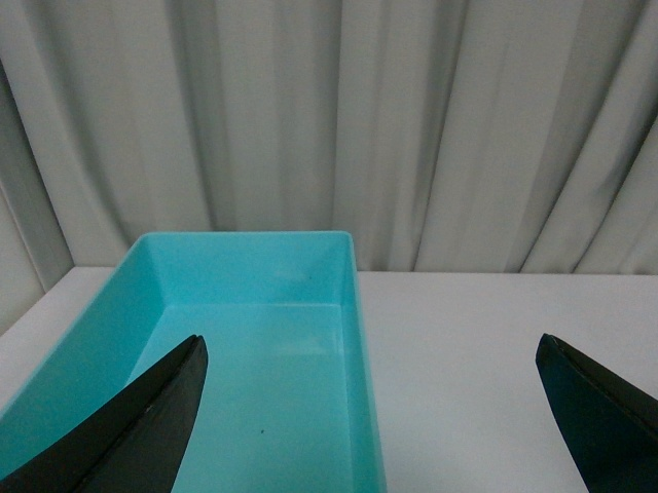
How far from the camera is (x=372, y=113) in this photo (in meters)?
0.46

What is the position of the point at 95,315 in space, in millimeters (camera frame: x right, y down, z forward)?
(-212, 58, 370)

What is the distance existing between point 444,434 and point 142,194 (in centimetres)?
45.5

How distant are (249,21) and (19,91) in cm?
27.3

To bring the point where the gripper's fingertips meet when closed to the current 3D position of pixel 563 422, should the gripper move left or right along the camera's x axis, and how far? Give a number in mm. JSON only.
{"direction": "right", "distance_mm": 43}

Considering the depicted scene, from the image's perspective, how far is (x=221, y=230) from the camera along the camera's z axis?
56.9 cm

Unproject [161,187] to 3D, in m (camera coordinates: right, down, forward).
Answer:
(-0.209, -0.082, 0.514)

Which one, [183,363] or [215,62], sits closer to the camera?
[183,363]

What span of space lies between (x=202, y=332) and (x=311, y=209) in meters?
0.20

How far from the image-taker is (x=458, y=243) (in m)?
0.56

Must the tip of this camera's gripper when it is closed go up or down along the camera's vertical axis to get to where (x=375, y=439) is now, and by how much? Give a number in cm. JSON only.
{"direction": "down", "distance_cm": 9.0}

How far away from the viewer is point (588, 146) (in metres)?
0.48

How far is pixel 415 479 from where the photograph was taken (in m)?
0.34

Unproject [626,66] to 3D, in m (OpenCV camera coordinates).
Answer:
(0.313, -0.196, 0.427)

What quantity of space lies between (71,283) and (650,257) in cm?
81.5

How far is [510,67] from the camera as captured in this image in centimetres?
42.9

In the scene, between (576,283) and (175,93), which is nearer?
(175,93)

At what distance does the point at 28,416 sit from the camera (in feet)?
0.93

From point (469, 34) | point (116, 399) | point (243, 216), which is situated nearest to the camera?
point (116, 399)

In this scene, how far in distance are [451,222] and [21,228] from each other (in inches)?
21.41

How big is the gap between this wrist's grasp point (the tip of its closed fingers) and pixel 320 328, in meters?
0.39

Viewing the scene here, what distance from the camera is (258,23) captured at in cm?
41.6

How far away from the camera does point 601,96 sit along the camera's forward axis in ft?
1.52

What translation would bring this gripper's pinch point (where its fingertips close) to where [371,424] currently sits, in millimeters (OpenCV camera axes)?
(18, 85, 150)

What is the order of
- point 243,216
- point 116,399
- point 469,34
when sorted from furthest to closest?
point 243,216 > point 469,34 > point 116,399

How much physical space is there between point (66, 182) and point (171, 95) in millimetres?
190

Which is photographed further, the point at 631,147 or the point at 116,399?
the point at 631,147
